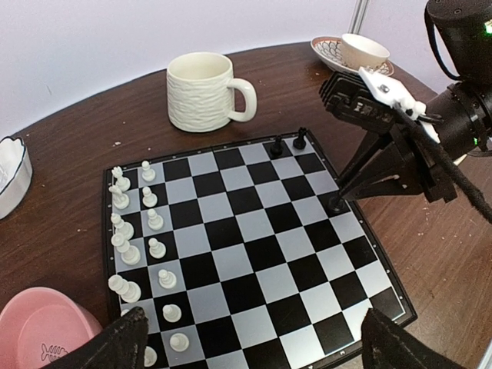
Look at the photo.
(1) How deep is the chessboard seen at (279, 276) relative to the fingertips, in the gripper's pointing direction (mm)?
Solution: 114 mm
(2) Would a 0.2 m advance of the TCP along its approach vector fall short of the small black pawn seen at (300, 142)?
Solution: yes
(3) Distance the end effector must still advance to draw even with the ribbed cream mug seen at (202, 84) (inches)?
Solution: 10.2 in
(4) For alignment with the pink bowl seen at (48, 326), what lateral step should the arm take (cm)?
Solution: 20.2 cm left
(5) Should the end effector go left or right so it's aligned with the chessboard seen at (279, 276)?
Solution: right
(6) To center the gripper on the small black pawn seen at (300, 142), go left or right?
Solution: right
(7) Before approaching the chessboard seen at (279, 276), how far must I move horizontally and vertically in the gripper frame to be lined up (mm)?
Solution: 22 mm right, 78 mm down
